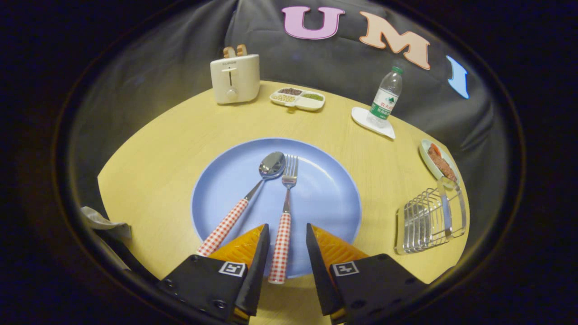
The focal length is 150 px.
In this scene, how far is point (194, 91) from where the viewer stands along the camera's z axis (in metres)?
0.59

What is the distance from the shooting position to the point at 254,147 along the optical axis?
0.23 meters

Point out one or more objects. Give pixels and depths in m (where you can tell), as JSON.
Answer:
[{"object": "spoon", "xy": [272, 164], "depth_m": 0.216}, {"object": "wire cutlery holder", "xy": [429, 218]}, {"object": "blue plate", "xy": [325, 198], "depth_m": 0.197}, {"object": "fork", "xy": [284, 216], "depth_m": 0.160}, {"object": "divided snack tray", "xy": [297, 98], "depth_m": 0.391}, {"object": "wooden table", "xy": [153, 181]}]

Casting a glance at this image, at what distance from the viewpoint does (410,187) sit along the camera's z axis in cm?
23.4

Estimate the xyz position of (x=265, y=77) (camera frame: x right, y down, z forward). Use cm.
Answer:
(-13.5, -52.8, 61.0)

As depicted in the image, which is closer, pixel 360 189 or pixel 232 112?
pixel 360 189

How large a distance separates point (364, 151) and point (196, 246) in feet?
1.16

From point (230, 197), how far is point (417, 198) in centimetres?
27.8

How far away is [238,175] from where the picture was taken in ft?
0.68

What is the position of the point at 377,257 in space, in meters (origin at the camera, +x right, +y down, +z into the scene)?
(0.054, 0.065, 0.065)

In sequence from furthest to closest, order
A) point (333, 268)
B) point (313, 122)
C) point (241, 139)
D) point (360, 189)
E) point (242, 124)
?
point (313, 122)
point (242, 124)
point (241, 139)
point (360, 189)
point (333, 268)

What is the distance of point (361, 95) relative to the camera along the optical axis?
531mm

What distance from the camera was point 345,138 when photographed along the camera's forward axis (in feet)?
1.01

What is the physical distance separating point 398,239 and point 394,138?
0.32 m

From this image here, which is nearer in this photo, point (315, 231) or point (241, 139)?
point (315, 231)

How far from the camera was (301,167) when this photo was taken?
23.0cm

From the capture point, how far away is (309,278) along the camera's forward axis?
12.7 cm

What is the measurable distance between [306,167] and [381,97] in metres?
0.31
